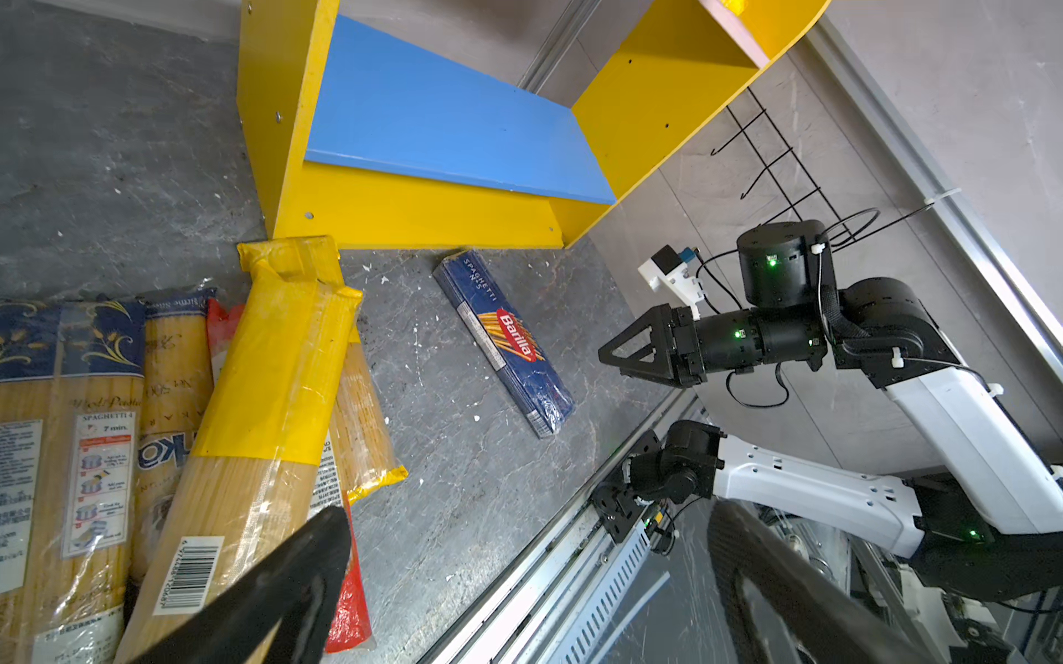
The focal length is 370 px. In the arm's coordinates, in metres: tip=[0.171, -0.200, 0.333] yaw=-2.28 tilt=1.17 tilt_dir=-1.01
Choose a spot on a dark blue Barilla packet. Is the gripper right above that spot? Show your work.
Dark blue Barilla packet: pixel (522, 365)
Going straight down, the gripper lands at: (306, 574)
Error right in the image ≈ 0.190 m
Error up in the image ≈ 0.222 m
Image right, in the arm's axes = (cos(yaw), sin(yaw)) = (cos(-2.28), sin(-2.28)) = (-0.651, -0.759)
Image up, in the arm's axes = (-sin(yaw), cos(yaw)) = (0.759, -0.651)
Move = error right * image right + error up * image up = 0.190 * (-0.651, -0.759) + 0.222 * (0.759, -0.651) = (0.045, -0.289) m
New position = tip + move = (0.171, -0.200) + (0.045, -0.289) = (0.216, -0.489) m
Length of the move = sqrt(0.045^2 + (-0.289)^2) = 0.292 m
Lined up (within 0.02 m)? 0.292 >= 0.02, so no
